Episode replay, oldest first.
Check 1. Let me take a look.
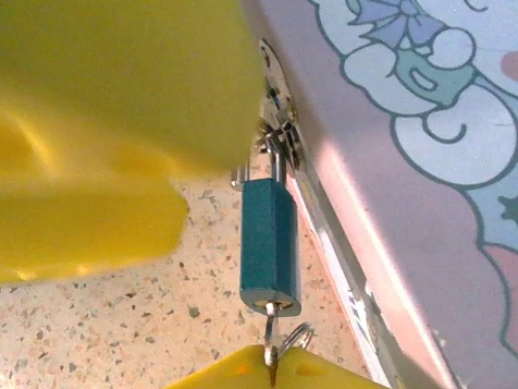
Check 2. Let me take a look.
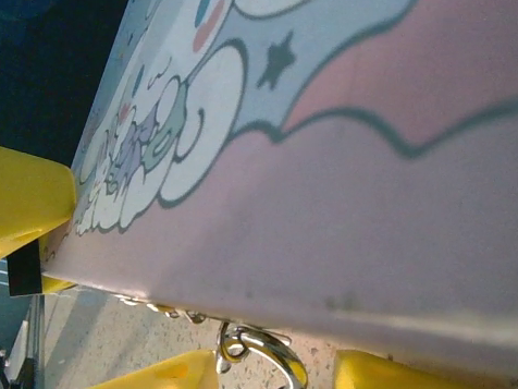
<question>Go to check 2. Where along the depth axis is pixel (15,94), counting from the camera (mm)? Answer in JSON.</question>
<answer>{"answer_mm": 651}</answer>
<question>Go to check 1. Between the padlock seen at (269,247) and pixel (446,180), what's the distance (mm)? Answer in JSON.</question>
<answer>{"answer_mm": 35}</answer>
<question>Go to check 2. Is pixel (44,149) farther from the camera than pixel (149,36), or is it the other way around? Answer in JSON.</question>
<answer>{"answer": "pixel (44,149)"}</answer>
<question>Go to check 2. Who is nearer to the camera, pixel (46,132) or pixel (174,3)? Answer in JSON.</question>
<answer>{"answer": "pixel (174,3)"}</answer>
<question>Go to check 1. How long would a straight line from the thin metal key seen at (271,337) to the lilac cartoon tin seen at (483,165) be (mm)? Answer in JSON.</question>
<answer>{"answer_mm": 53}</answer>
